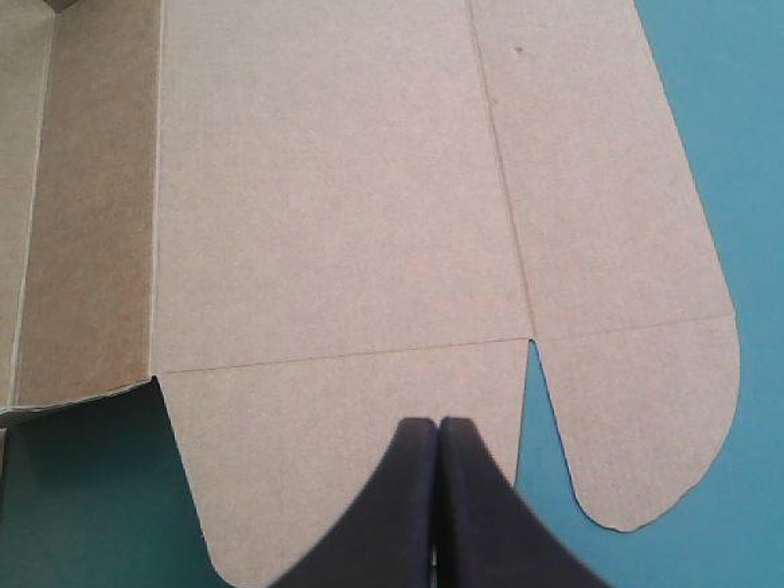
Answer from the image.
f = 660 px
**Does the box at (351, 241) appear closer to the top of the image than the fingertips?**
Yes.

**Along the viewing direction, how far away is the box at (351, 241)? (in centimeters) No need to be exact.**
The depth is 35 cm.

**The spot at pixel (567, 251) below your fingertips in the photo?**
No.

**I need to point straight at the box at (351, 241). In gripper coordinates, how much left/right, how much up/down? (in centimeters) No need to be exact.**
Move 4 cm to the left and 3 cm down.

